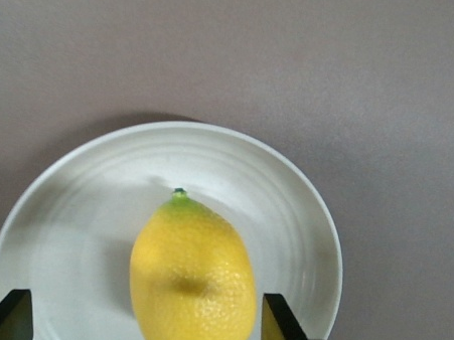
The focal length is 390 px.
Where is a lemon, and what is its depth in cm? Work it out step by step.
Location: (190, 275)
Opposite edges: (133, 245), (251, 332)
Apparent span = √((251 − 133)² + (332 − 245)²) = 147 px
Real span ≈ 7.0 cm
Distance = focal length × real span / apparent span = 390 × 7.0 / 147 = 18.6 cm
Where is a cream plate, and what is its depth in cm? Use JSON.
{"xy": [66, 235], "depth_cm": 21.9}
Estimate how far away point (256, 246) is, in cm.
23.4
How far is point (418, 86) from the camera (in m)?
0.233
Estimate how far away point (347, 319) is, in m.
0.263
